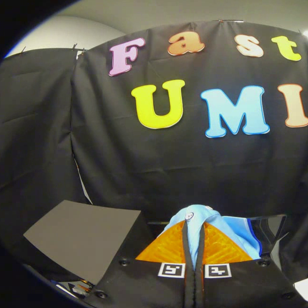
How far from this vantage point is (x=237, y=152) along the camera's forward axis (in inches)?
29.57

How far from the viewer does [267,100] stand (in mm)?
619

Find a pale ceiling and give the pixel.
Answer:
(199, 7)

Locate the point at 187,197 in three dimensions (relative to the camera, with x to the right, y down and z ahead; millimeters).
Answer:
(201, 314, 923)

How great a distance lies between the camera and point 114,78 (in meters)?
0.902

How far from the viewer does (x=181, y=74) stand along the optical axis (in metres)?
0.783

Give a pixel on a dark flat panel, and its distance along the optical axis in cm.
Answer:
(85, 237), 33.5 cm

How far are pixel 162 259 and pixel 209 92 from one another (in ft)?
2.797

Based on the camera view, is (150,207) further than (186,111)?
Yes

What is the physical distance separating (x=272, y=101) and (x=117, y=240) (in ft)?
3.151

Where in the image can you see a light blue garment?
(229, 229)

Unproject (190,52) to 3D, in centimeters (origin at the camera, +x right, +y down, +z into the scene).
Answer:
(16.2, -70.7, 73.1)

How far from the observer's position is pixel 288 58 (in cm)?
48.3

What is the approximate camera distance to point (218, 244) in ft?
0.276

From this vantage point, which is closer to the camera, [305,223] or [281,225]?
[281,225]

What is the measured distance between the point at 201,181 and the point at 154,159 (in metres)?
0.324

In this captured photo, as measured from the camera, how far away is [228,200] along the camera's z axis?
833mm

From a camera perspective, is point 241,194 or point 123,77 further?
point 123,77

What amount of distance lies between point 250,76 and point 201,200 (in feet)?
2.977

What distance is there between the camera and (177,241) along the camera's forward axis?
0.313 feet
